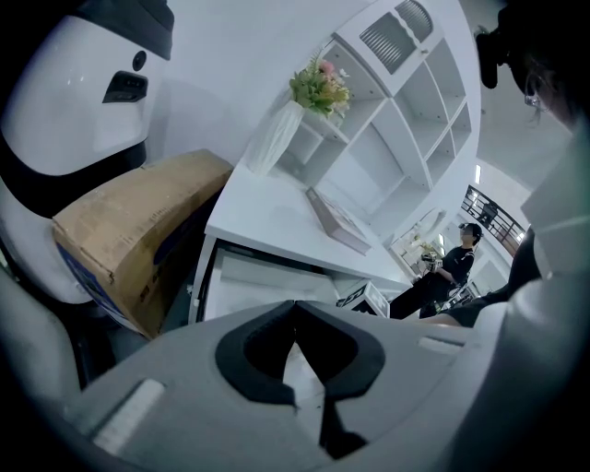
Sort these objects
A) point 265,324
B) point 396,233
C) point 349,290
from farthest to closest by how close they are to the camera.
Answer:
point 396,233, point 349,290, point 265,324

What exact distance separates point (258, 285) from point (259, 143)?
37.9 centimetres

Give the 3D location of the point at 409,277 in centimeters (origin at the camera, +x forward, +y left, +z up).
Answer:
(119.0, -120.8, -45.5)

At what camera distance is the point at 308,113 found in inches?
11.62

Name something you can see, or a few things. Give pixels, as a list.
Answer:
- person (451, 268)

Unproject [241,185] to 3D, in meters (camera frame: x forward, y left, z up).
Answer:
(0.255, 0.107, 0.097)

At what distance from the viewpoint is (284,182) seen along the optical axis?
45.0 cm

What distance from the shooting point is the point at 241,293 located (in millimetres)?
308

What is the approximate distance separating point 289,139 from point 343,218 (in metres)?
0.28

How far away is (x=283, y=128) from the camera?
0.962 ft

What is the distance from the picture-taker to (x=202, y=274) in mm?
215

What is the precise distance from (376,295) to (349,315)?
0.588ft

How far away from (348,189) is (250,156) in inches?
28.22

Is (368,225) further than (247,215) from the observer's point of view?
Yes

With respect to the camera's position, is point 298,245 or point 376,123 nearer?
point 298,245

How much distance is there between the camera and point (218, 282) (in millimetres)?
219

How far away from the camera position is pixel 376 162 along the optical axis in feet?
2.56

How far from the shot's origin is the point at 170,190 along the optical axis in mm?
235
